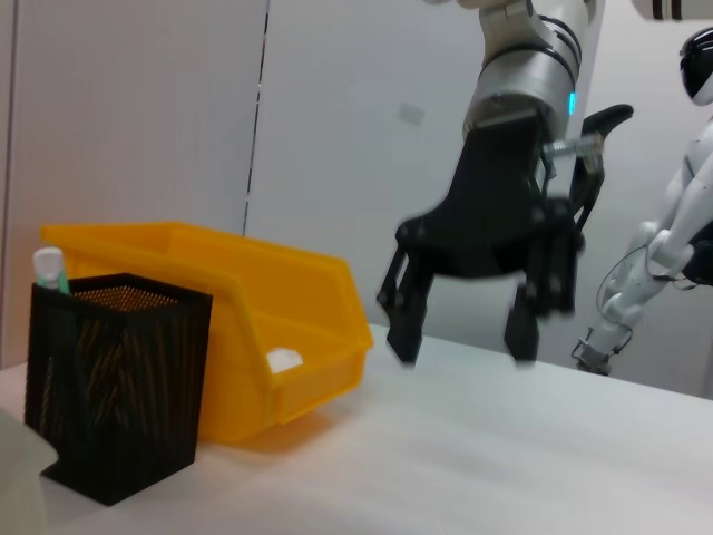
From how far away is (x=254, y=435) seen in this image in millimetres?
477

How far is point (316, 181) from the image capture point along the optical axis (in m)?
0.86

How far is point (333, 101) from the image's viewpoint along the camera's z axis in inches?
33.07

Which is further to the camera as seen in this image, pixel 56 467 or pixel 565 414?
pixel 565 414

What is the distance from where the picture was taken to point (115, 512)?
36.5cm

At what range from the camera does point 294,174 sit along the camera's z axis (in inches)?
33.97

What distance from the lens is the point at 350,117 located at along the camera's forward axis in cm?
83.9

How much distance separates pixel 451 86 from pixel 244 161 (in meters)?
0.27

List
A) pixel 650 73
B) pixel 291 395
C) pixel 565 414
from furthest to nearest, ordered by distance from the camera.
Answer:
pixel 650 73
pixel 565 414
pixel 291 395

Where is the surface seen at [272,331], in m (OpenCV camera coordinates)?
(-0.063, 0.050, 0.558)

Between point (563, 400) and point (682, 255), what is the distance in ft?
4.02

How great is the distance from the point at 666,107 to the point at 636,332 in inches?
29.88

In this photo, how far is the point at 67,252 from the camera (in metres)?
0.49

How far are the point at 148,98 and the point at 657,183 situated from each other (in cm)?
206.1

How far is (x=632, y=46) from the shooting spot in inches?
87.90

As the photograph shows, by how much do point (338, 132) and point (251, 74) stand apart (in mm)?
126

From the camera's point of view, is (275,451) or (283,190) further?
(283,190)

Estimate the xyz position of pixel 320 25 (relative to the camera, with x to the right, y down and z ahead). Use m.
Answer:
(-0.035, -0.298, 0.829)

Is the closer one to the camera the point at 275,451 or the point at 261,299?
the point at 275,451

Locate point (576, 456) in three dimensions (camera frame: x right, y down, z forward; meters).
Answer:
(0.173, 0.142, 0.521)

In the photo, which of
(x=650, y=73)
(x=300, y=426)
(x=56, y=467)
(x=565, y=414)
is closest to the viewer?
(x=56, y=467)

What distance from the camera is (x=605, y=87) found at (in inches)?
89.72

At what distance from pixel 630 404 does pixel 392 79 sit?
17.75 inches
